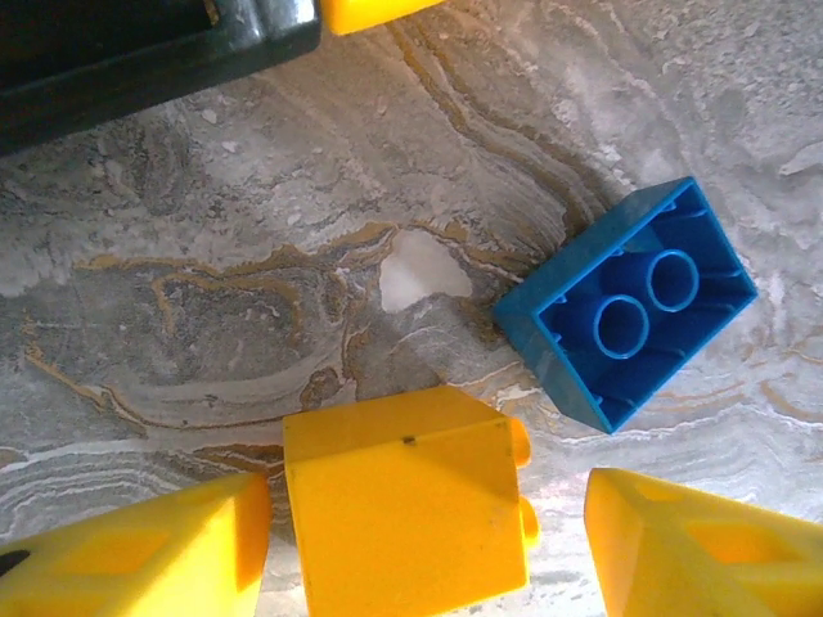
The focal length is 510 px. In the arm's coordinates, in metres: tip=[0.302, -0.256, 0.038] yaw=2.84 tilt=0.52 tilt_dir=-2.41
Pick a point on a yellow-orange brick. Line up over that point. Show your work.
Yellow-orange brick: at (405, 508)
Spot straight below the gripper: (424, 499)
Gap right in the image ≈ -0.006 m
Gap up in the image ≈ 0.002 m
Image right, in the arm's axes = (cos(yaw), sin(yaw)) = (cos(2.84), sin(2.84)) = (-0.955, 0.297)
Image up, in the arm's axes = (-sin(yaw), cos(yaw)) = (-0.297, -0.955)
Move = gap right × image right + gap up × image up = -0.006 × (-0.955, 0.297) + 0.002 × (-0.297, -0.955) = (0.005, -0.004) m
Goal = tip + move = (0.302, -0.256) + (0.005, -0.004) = (0.307, -0.260) m
Length of the move = √(0.005² + (-0.004)²) = 0.006 m
Lined up to begin with (within 0.02 m)? 0.006 < 0.02, so yes
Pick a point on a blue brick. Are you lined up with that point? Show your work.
Blue brick: at (630, 302)
Spot straight below the gripper: (424, 499)
Gap right in the image ≈ 0.044 m
Gap up in the image ≈ 0.036 m
Image right, in the arm's axes = (cos(yaw), sin(yaw)) = (cos(2.84), sin(2.84)) = (-0.955, 0.297)
Image up, in the arm's axes = (-sin(yaw), cos(yaw)) = (-0.297, -0.955)
Move = gap right × image right + gap up × image up = 0.044 × (-0.955, 0.297) + 0.036 × (-0.297, -0.955) = (-0.053, -0.021) m
Goal = tip + move = (0.302, -0.256) + (-0.053, -0.021) = (0.249, -0.277) m
Length of the move = √((-0.053)² + (-0.021)²) = 0.057 m
Lined up (within 0.02 m)? 0.057 ≥ 0.02, so no
